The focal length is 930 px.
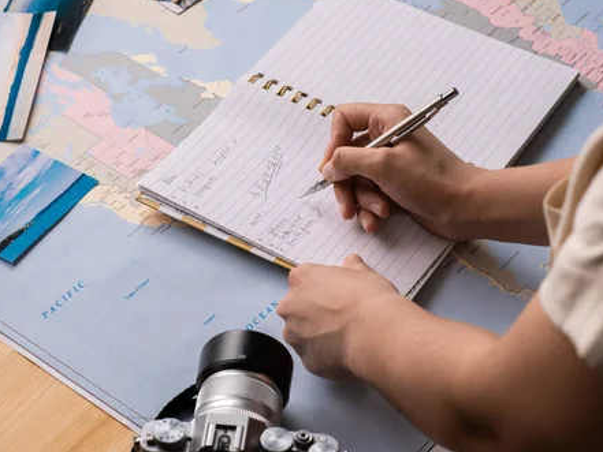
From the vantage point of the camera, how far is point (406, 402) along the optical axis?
70 centimetres

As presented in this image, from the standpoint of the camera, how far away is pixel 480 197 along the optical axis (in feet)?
3.01

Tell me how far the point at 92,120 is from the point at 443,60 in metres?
0.42

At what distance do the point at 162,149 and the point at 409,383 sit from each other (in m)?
0.47

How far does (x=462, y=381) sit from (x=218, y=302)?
34cm

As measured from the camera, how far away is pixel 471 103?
3.48 ft

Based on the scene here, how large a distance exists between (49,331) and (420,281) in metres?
0.36

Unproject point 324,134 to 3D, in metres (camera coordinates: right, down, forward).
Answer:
(0.03, -0.10, 1.03)

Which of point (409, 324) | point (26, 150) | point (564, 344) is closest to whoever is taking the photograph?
point (564, 344)

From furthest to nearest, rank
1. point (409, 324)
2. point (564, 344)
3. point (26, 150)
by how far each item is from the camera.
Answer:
point (26, 150) > point (409, 324) > point (564, 344)

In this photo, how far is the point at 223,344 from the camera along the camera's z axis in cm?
81

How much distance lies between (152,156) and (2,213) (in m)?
0.17

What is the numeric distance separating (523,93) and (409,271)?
29cm

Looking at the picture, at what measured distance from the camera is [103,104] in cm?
109

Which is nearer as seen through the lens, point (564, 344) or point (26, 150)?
point (564, 344)

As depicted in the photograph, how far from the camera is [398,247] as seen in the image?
940mm

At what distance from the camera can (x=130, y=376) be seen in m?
0.86

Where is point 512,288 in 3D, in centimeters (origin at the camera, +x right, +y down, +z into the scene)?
(21, 6, 92)

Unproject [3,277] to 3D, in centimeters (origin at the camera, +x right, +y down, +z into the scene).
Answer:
(-30, 5, 94)

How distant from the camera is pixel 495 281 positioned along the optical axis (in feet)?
3.04

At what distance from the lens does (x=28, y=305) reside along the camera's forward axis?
918 millimetres

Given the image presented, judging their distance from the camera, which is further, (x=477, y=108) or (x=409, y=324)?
(x=477, y=108)

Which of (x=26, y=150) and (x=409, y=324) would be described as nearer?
(x=409, y=324)
